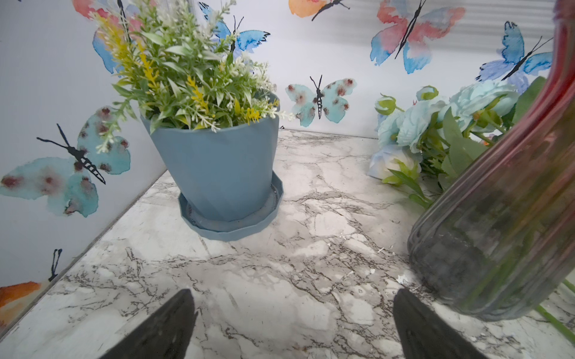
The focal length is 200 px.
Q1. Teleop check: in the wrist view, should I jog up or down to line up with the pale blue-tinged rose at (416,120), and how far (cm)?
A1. up 3.9

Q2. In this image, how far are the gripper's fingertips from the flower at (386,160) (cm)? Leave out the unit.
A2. 26.6

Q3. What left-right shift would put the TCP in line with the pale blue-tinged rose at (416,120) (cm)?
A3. right 16.2

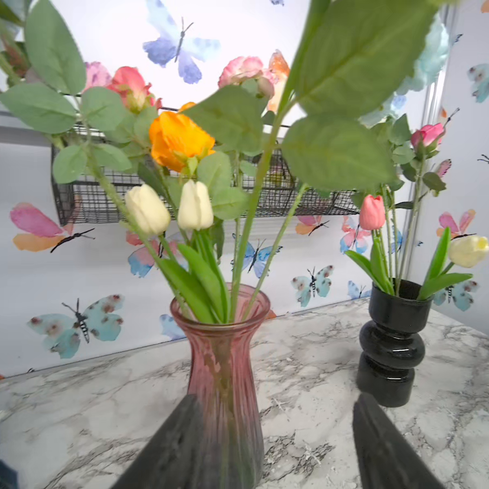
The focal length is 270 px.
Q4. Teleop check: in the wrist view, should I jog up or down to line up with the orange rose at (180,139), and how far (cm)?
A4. up 5.3

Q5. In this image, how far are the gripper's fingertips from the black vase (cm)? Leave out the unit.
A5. 40.2

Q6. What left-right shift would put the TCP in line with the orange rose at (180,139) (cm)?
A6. left 9.9

